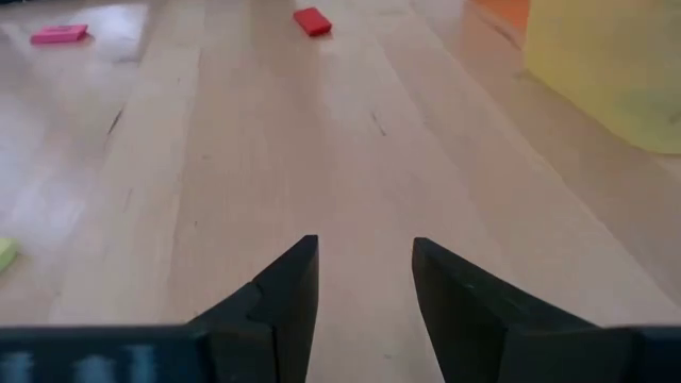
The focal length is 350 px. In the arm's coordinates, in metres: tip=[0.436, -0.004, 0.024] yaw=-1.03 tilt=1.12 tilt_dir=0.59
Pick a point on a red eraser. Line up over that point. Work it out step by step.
Red eraser: pixel (312, 21)
Where the gripper would land: (376, 296)
Gap right in the picture: about -0.037 m
Gap up in the picture: about 0.245 m
Picture right, in the arm's axes = (cos(yaw), sin(yaw)) = (cos(-1.03), sin(-1.03)) = (0.515, -0.857)
Picture up, in the arm's axes = (-sin(yaw), cos(yaw)) = (0.857, 0.515)
Move = gap right * picture right + gap up * picture up = -0.037 * (0.515, -0.857) + 0.245 * (0.857, 0.515) = (0.191, 0.158) m
New position = tip + move = (0.436, -0.004) + (0.191, 0.158) = (0.627, 0.154) m
Length of the move = sqrt(0.191^2 + 0.158^2) = 0.248 m
Lined up before moving (within 0.02 m)? 0.248 >= 0.02, so no
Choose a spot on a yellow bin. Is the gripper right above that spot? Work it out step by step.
Yellow bin: pixel (607, 64)
Where the gripper would land: (376, 296)
Gap right in the picture: about 0.123 m
Gap up in the picture: about 0.101 m
Picture right, in the arm's axes = (cos(yaw), sin(yaw)) = (cos(-1.03), sin(-1.03)) = (0.515, -0.857)
Picture up, in the arm's axes = (-sin(yaw), cos(yaw)) = (0.857, 0.515)
Move = gap right * picture right + gap up * picture up = 0.123 * (0.515, -0.857) + 0.101 * (0.857, 0.515) = (0.150, -0.053) m
New position = tip + move = (0.436, -0.004) + (0.150, -0.053) = (0.586, -0.057) m
Length of the move = sqrt(0.150^2 + (-0.053)^2) = 0.159 m
Lined up (within 0.02 m)? 0.159 >= 0.02, so no
